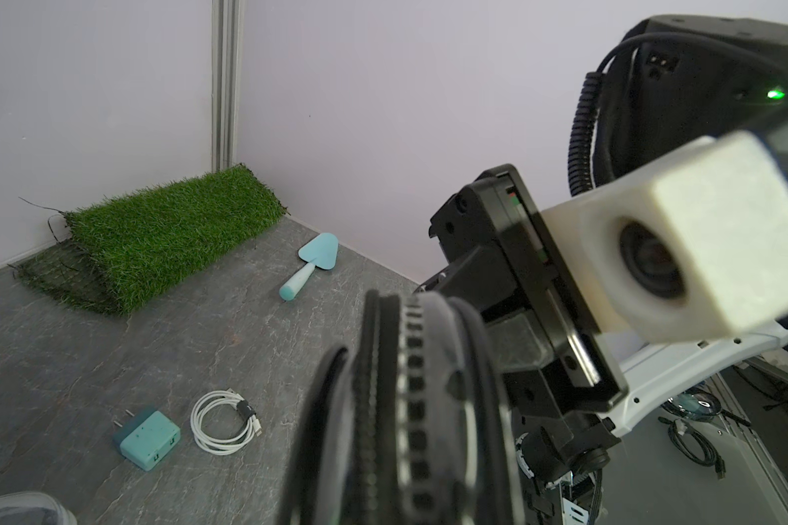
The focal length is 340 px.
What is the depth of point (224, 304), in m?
0.517
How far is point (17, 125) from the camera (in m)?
0.417
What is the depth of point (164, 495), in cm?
33.2
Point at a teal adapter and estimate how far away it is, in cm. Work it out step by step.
Location: (150, 434)
Edge pixels: (130, 421), (165, 455)
Apparent size = sqrt((165 - 130)^2 + (455 - 421)^2) = 49 px
Physical size ≈ 4.9 cm
Distance = focal length * physical size / apparent size = 340 * 4.9 / 49 = 34.0 cm
